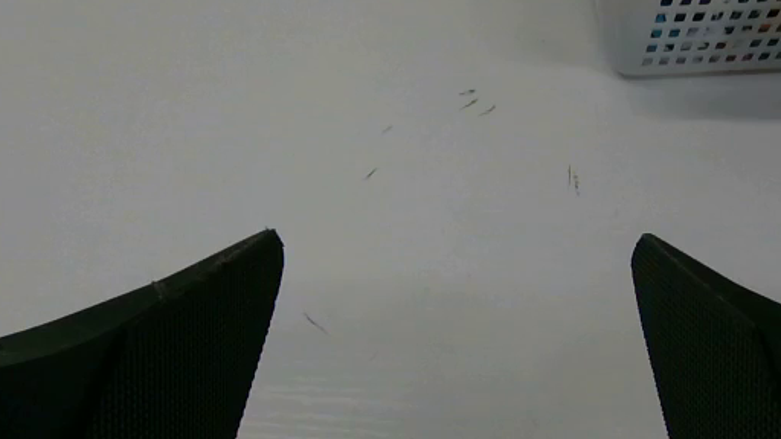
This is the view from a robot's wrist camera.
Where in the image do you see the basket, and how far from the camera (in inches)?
(740, 20), 13 inches
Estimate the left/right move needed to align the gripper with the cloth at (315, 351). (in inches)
Cloth not found
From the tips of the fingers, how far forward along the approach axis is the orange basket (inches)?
Not in the image
